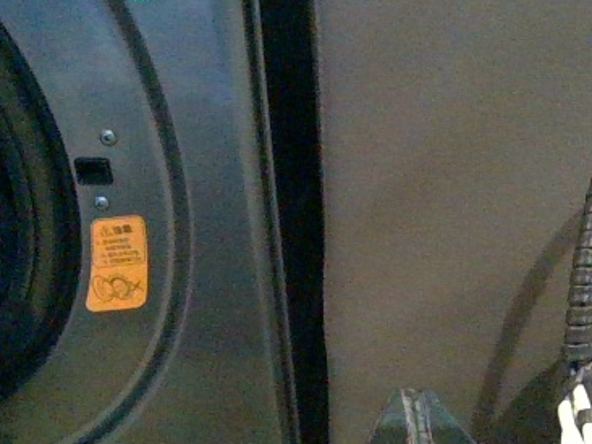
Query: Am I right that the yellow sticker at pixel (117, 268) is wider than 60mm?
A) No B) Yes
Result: A)
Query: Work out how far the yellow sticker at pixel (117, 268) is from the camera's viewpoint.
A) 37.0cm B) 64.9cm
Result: A)
